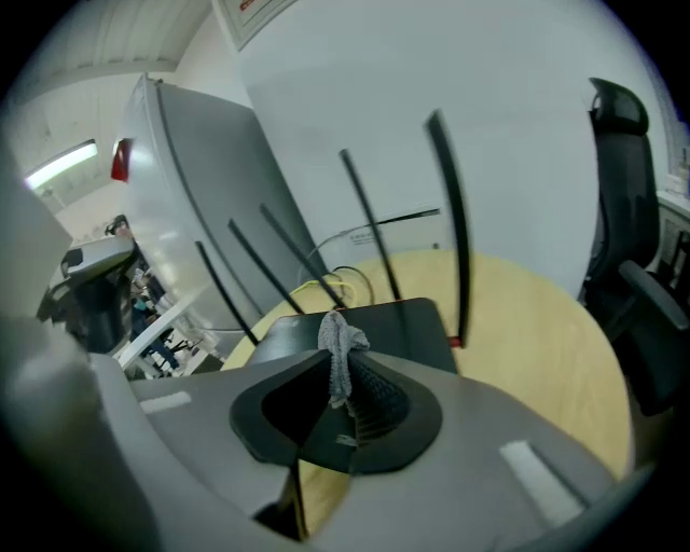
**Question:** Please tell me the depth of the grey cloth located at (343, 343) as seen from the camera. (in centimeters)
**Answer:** The depth is 10.1 centimeters.

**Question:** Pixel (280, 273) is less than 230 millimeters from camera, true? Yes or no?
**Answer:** no

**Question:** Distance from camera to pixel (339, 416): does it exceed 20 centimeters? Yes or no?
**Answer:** no

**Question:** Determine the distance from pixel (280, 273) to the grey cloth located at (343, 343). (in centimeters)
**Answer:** Just about 47.0 centimeters.

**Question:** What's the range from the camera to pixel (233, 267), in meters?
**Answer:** About 0.353 meters from the camera.

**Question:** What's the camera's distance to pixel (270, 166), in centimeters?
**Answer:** It's 56.0 centimeters away.

